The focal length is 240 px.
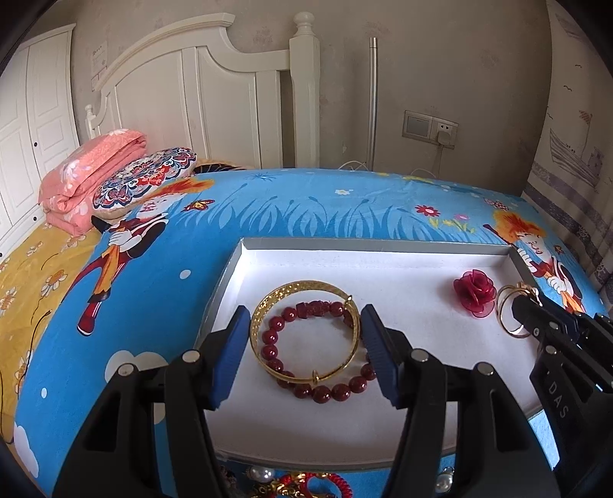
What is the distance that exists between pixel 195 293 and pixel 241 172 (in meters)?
0.262

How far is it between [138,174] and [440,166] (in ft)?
3.015

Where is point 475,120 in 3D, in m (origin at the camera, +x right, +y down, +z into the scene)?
(0.528, -0.410, 0.506)

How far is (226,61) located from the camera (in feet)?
1.883

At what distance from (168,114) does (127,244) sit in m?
0.838

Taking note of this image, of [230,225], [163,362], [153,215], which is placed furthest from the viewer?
[153,215]

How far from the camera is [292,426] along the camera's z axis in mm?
115

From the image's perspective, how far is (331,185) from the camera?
36.1 cm

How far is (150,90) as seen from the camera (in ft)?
2.264

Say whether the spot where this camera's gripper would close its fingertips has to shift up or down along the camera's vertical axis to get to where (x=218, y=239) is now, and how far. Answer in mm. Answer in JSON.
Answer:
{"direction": "up", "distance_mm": 50}

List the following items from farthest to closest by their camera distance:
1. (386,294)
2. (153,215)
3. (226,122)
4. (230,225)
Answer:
(226,122) > (153,215) > (230,225) > (386,294)

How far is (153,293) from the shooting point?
198 mm

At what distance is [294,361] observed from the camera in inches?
5.88

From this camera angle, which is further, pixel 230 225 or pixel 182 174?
pixel 182 174

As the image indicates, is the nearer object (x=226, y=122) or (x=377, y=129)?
(x=377, y=129)

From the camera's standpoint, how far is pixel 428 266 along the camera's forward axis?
209 millimetres

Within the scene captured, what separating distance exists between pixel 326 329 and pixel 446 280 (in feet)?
0.414

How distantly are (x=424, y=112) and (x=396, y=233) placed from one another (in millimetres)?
561

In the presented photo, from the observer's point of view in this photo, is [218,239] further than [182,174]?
No

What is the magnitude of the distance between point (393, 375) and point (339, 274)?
14.0 cm

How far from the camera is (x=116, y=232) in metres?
0.274

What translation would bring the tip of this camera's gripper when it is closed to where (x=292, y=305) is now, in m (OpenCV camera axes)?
(-0.011, 0.007, 0.053)

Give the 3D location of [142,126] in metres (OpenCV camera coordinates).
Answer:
(-0.788, -0.608, 0.820)

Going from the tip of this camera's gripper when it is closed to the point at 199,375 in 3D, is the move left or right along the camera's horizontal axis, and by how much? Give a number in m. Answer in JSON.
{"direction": "left", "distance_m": 0.035}

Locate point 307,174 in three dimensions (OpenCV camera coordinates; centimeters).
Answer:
(0.2, -13.4, 39.2)

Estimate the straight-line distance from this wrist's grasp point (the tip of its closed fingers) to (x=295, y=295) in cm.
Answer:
6.1

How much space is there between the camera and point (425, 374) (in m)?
0.061
